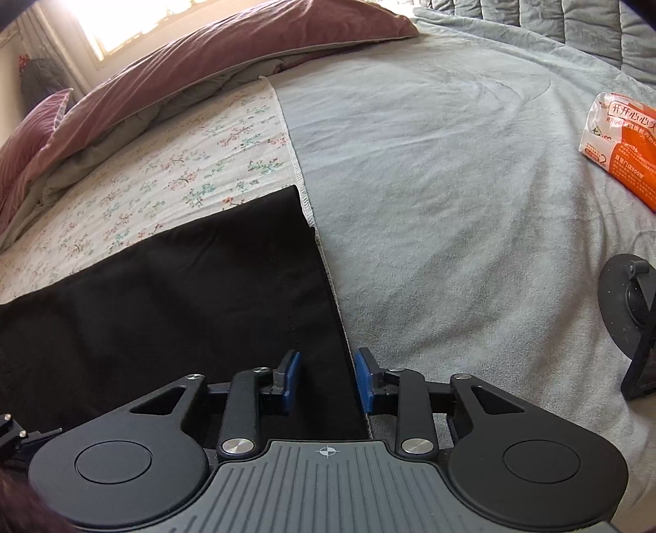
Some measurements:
(1) between the spot at column 112, row 232 and the spot at column 334, row 185 which is further from camera
Tell me briefly.
Solution: The spot at column 112, row 232, I'd say.
(2) between the spot at column 97, row 230 and the spot at column 132, row 133 which is further from camera
Tell me briefly.
Solution: The spot at column 132, row 133, I'd say.
(3) between the spot at column 198, row 164 and the spot at column 196, row 262 which is further from camera
Tell me briefly.
Solution: The spot at column 198, row 164, I'd say.
